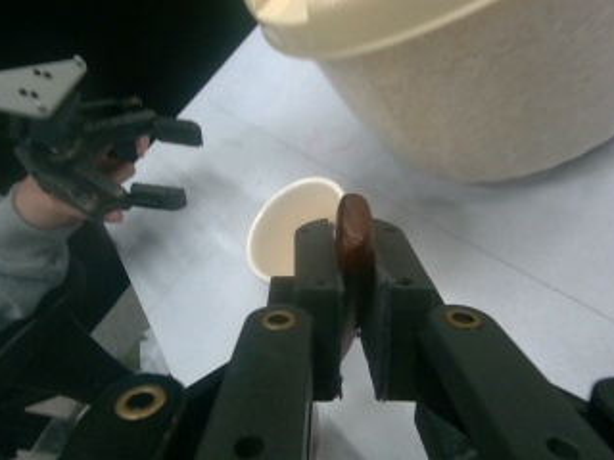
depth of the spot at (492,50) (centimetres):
15.0
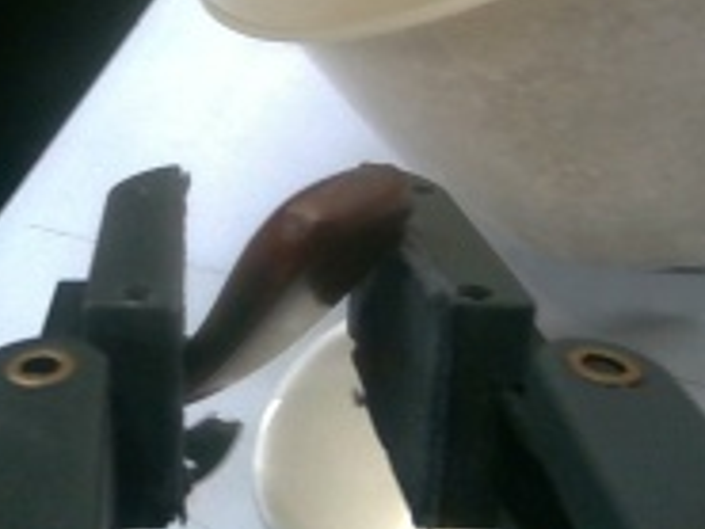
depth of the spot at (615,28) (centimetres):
16.0
